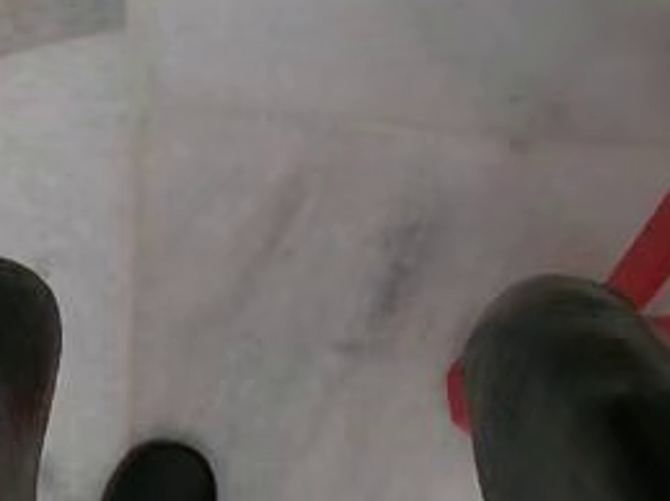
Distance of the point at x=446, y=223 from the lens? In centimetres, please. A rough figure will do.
69 cm
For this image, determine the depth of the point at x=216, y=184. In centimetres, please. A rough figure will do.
66 cm
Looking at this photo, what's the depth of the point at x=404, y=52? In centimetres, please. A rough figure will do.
70 cm
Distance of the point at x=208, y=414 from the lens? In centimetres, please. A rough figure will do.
64 cm
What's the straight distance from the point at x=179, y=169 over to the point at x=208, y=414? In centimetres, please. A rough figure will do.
15 cm
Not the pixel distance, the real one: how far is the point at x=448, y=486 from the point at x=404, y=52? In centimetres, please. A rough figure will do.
28 cm
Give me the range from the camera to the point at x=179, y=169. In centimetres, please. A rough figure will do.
65 cm
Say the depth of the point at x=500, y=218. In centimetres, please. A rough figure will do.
70 cm
